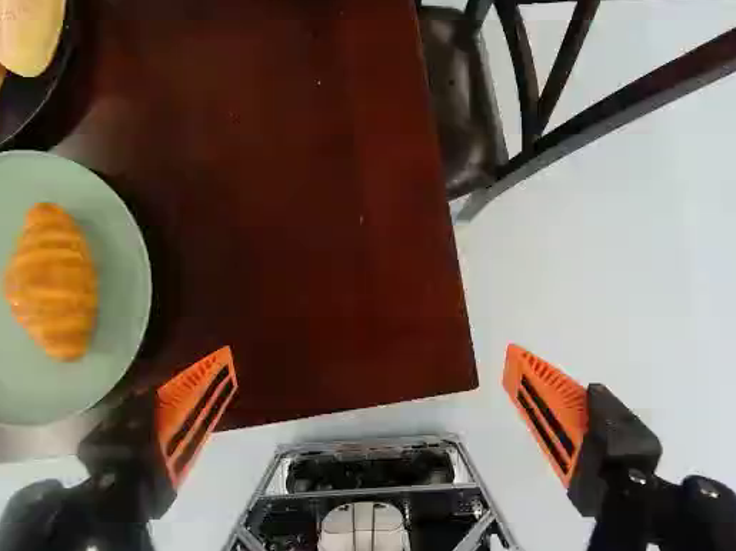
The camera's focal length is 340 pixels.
what depth is the croissant at pixel [50, 277] at
A rough figure will do. -> 28 centimetres
The croissant at pixel [50, 277] — real length? A rough figure will do. -> 13 centimetres
Looking at this photo, what's the depth of the black dish? A rough figure will do. -> 31 centimetres
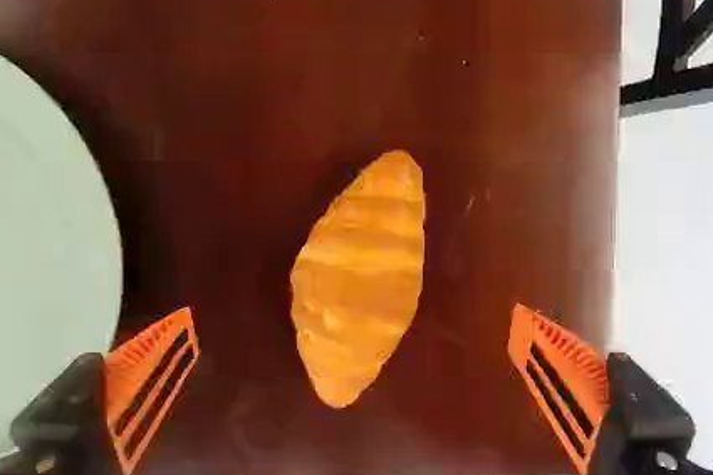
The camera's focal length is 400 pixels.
what depth is the croissant at
A rough figure will do. -> 19 centimetres
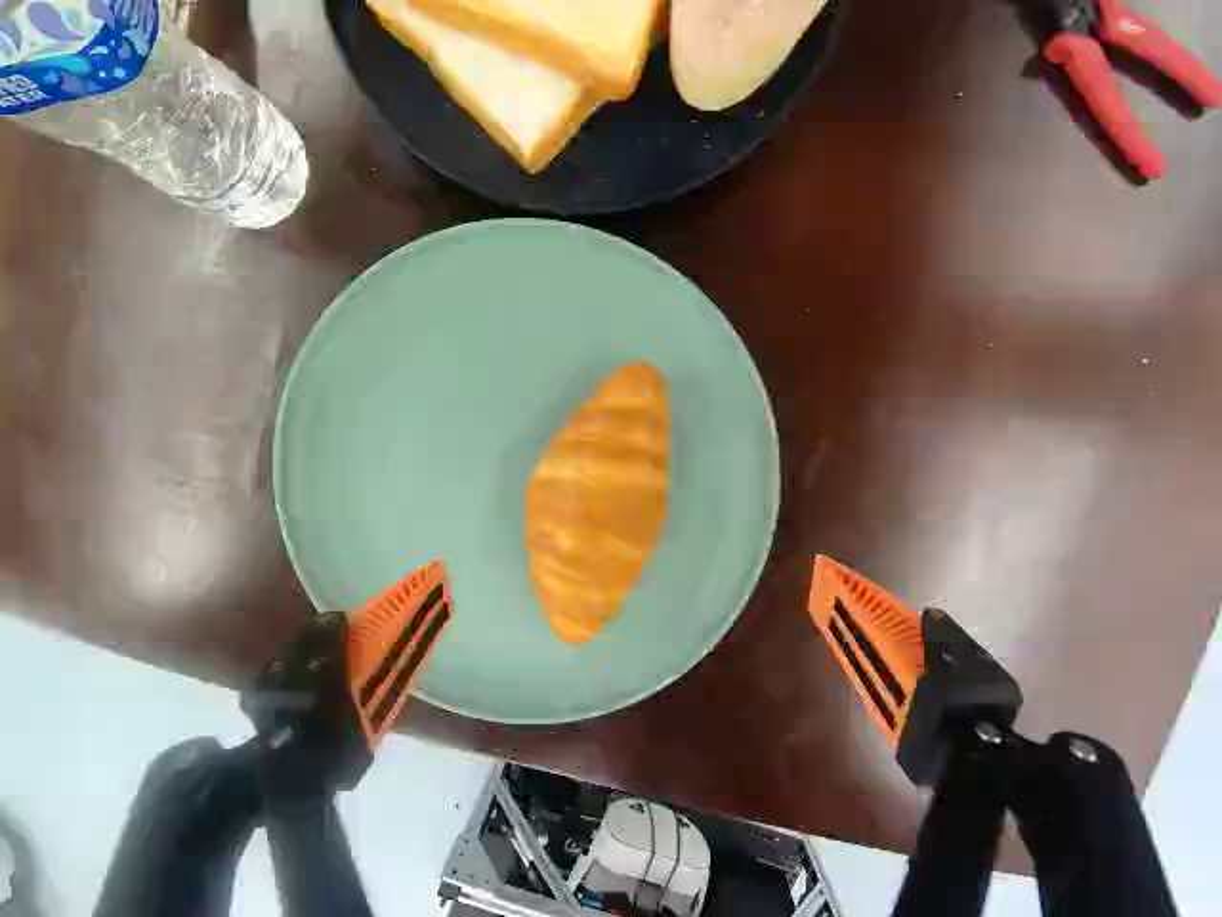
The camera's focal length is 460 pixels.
what depth is the dark plate at pixel [646, 148] at
A rough figure will do. -> 22 centimetres
